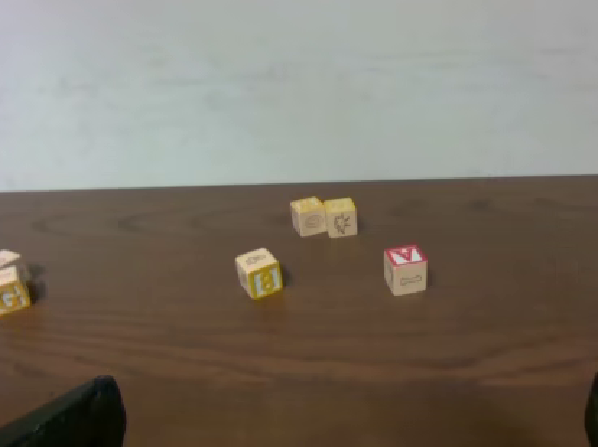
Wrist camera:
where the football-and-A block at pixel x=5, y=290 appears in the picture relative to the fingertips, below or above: above
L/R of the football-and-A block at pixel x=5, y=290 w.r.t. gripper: left
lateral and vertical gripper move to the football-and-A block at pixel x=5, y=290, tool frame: 30.1cm left and 13.6cm down
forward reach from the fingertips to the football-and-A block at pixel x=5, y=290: 28.0cm
